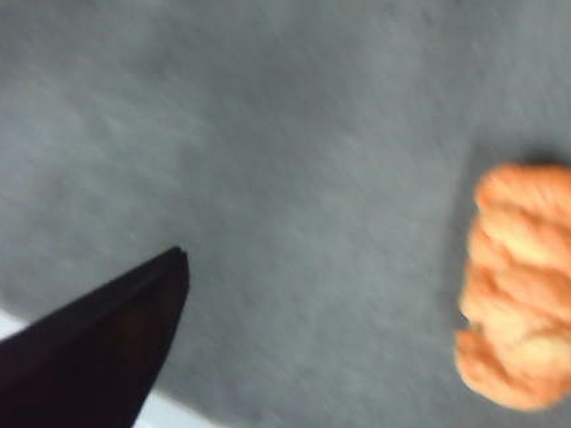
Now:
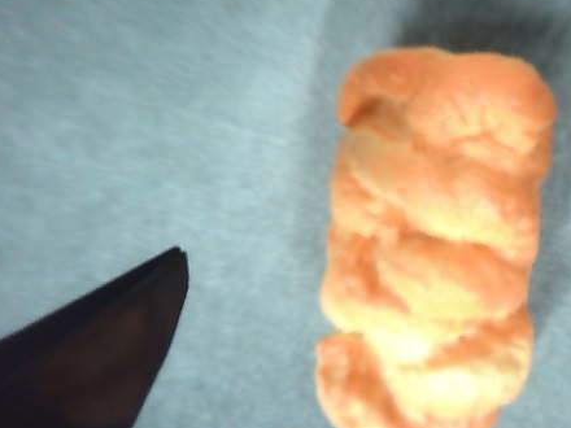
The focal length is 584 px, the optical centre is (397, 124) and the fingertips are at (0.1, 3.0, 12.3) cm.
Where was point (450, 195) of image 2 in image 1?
[537, 237]
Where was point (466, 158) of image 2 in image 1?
[546, 220]
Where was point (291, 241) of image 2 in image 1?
[436, 297]
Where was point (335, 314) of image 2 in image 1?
[470, 310]
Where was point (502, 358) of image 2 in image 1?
[568, 337]
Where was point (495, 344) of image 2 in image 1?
[564, 330]
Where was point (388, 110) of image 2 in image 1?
[504, 195]
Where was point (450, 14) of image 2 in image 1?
[538, 159]
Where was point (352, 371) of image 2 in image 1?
[477, 349]
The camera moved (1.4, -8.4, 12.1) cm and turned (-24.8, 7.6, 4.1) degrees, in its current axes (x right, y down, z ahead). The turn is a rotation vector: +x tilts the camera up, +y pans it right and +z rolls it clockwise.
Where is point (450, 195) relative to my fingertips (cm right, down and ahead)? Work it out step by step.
Match in image 1: (537, 237)
Lens distortion: small
With the camera's turn undone = (537, 237) rotated by (24.8, -7.6, -4.1) degrees = (456, -27)
Shift in y = -27 - 195 = -222 px
Pixels from centre = -27 - 124 = -151 px
Depth = (focal length * move down - pixels from centre * move ahead) / shift = (584 * (-8.4) - (-151) * 12.1) / (-222) = (-4905.6 - (-1827.1)) / (-222) = -3078.5 / (-222) = 13.9 cm
Right of the camera = (x - centre x) * depth / focal length = (450 - 397) * 13.9 / 584 = 1.3 cm
Down from the camera = (y - centre y) * depth / focal length = (195 - 124) * 13.9 / 584 = 1.7 cm
Offset = (right, down, depth) - fingertips = (1.3, 1.7, 13.9) - (0.1, 3.0, 12.3) = (1.2, -1.3, 1.6) cm
Between the fingers? no
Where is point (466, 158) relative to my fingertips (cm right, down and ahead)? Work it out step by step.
Match in image 1: (546, 220)
Lens distortion: small
With the camera's turn undone = (546, 220) rotated by (24.8, -7.6, -4.1) degrees = (465, -45)
Shift in y = -45 - 158 = -203 px
Pixels from centre = -45 - 124 = -169 px
Depth = (focal length * move down - pixels from centre * move ahead) / shift = (584 * (-8.4) - (-169) * 12.1) / (-203) = (-4905.6 - (-2044.9)) / (-203) = -2860.7 / (-203) = 14.1 cm
Right of the camera = (x - centre x) * depth / focal length = (466 - 397) * 14.1 / 584 = 1.7 cm
Down from the camera = (y - centre y) * depth / focal length = (158 - 124) * 14.1 / 584 = 0.8 cm
Offset = (right, down, depth) - fingertips = (1.7, 0.8, 14.1) - (0.1, 3.0, 12.3) = (1.6, -2.2, 1.8) cm
Between the fingers? no
